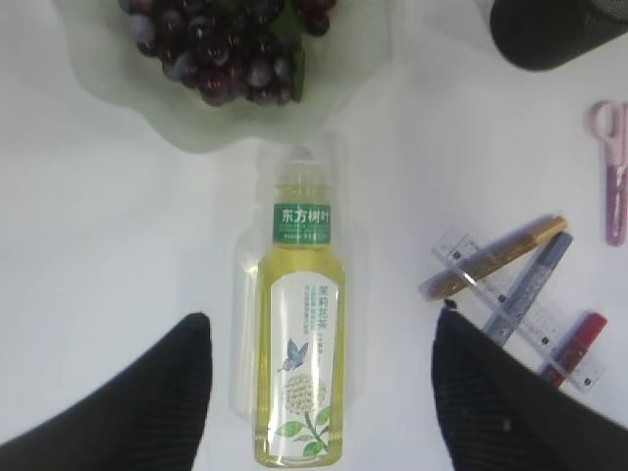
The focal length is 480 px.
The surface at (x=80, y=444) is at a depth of 6.7 cm.
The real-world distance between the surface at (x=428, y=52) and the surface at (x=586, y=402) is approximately 31.6 cm.
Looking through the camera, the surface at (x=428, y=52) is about 38.9 cm away.
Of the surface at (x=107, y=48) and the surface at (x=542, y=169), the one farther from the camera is the surface at (x=542, y=169).
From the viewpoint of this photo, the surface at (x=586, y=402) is 40.4 cm away.
